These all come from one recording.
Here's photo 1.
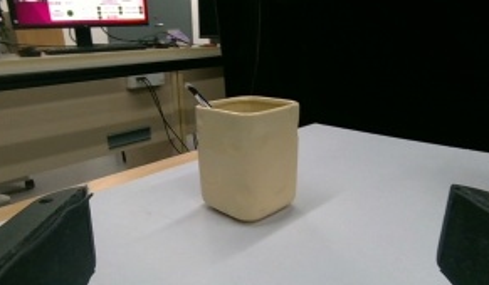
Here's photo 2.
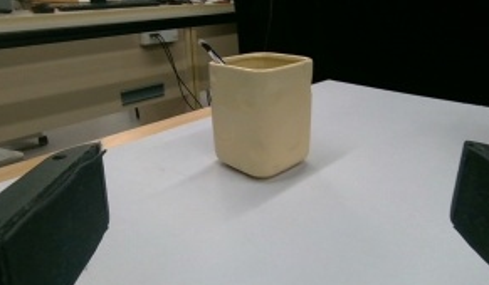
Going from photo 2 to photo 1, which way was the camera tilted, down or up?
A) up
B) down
A
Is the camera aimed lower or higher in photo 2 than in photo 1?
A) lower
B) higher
A
